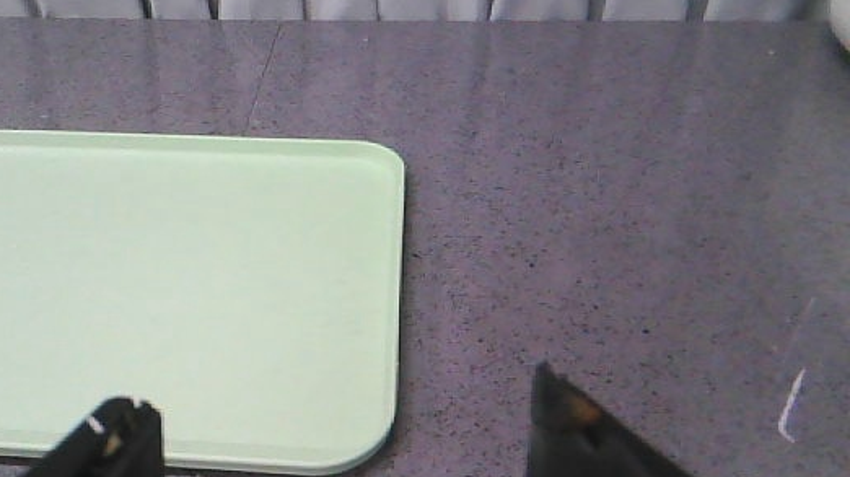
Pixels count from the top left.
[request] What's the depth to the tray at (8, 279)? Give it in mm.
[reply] 440 mm
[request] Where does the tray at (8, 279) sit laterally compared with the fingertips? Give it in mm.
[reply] left 177 mm
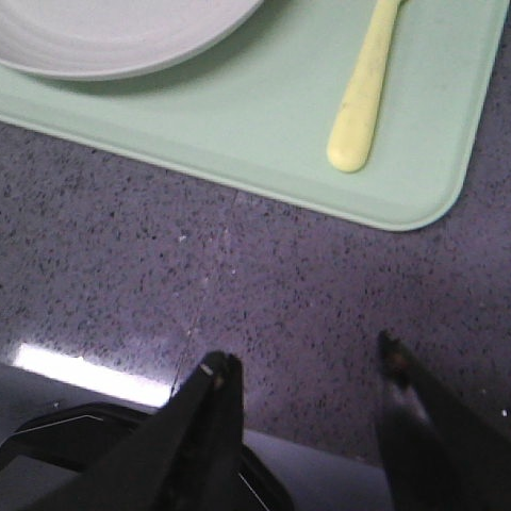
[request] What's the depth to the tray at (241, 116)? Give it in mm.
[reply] 287 mm
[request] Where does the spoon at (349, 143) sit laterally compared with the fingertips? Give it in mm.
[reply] right 24 mm
